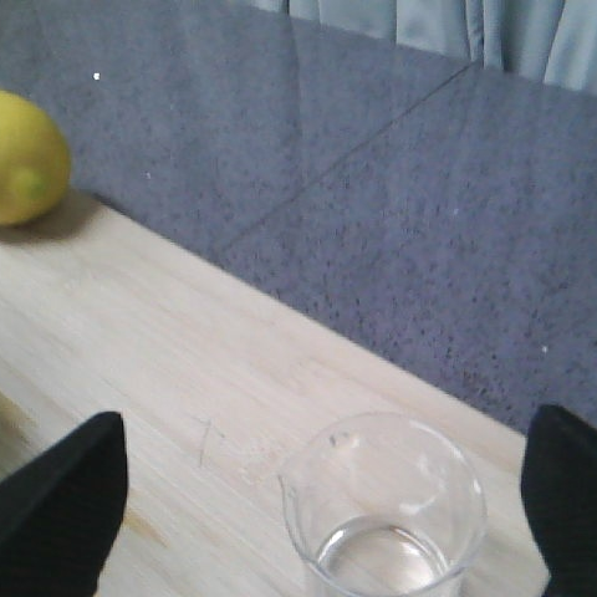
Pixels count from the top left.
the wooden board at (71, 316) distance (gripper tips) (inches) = 8.1
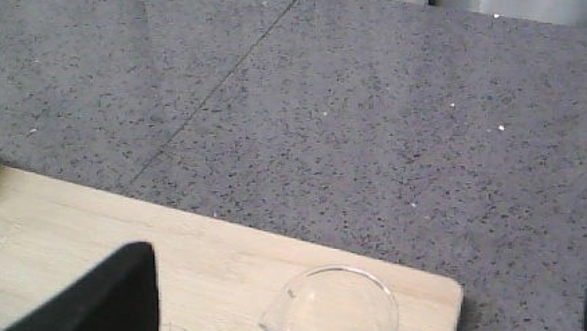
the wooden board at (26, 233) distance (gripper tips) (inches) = 12.2
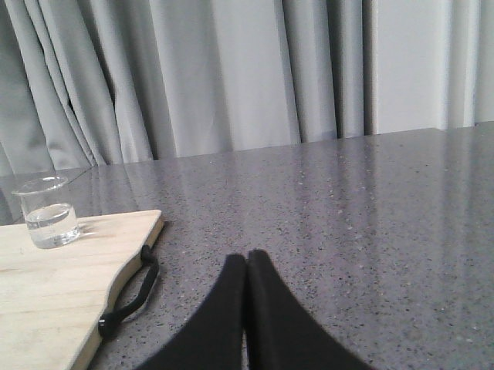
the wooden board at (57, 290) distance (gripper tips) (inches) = 9.6
